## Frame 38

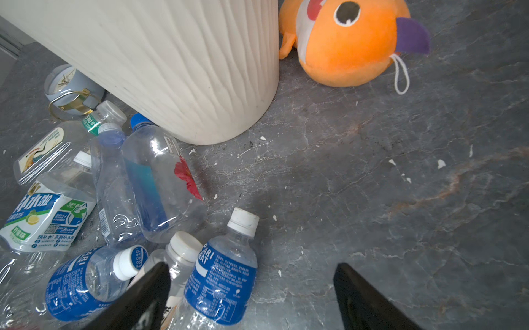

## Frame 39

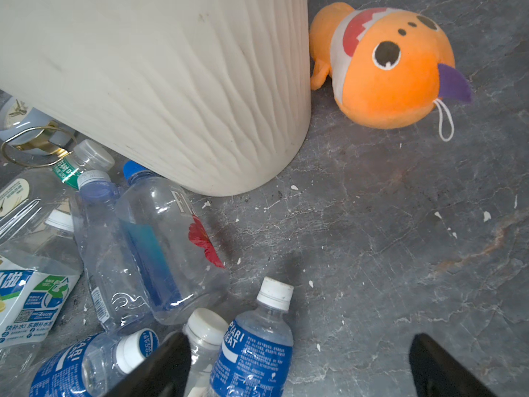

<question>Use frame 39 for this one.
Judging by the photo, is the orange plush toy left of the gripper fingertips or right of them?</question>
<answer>right</answer>
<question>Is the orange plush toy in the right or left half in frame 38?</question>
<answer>right</answer>
